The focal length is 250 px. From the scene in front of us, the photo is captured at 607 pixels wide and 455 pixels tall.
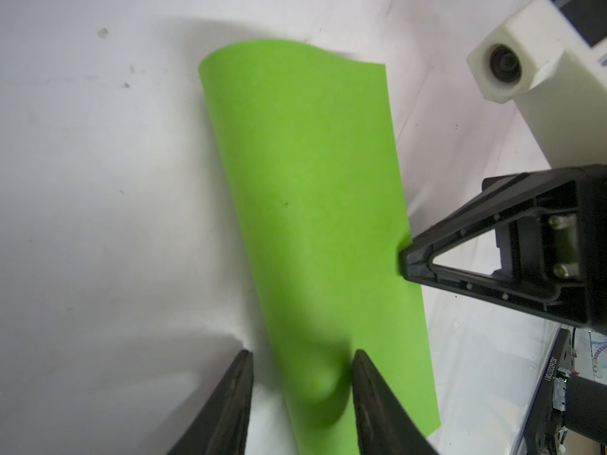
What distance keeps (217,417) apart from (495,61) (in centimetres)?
17.9

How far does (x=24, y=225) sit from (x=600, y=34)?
0.20 meters

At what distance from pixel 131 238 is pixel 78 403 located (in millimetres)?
44

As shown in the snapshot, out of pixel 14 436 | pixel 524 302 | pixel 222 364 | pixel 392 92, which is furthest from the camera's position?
pixel 392 92

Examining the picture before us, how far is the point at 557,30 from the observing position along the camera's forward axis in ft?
0.34

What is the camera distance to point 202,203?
0.291ft

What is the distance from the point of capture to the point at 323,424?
0.10 metres

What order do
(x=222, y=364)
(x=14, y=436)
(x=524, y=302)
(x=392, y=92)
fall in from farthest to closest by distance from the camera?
1. (x=392, y=92)
2. (x=524, y=302)
3. (x=222, y=364)
4. (x=14, y=436)

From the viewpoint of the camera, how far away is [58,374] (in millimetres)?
68

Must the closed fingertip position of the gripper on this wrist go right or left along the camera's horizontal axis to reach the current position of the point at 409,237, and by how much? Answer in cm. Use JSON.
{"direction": "right", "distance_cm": 6.1}

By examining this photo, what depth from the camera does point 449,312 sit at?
0.630ft

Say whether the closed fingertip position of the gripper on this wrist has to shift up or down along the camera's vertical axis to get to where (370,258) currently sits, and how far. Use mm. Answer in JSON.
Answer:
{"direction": "up", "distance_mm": 36}

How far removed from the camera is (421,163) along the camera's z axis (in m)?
0.17

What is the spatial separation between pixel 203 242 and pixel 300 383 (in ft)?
0.20

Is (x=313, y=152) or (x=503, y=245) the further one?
(x=503, y=245)

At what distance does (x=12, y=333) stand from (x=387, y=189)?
13.9cm

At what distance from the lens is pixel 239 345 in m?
0.10

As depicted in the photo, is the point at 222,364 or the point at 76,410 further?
the point at 222,364

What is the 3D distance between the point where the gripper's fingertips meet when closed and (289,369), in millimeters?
5

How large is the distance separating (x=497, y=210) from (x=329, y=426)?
0.377 ft

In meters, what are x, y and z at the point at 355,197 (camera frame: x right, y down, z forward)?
(0.023, -0.012, 0.112)

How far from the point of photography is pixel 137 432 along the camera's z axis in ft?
0.26

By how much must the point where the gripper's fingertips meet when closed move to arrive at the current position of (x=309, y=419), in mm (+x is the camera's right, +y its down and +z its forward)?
(3, 21, 5)

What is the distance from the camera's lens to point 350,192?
110 mm

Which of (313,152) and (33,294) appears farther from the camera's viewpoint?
(313,152)

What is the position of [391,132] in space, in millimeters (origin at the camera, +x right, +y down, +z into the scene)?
(45, -46, 131)

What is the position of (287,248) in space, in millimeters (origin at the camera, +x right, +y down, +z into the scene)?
(-6, 7, 90)
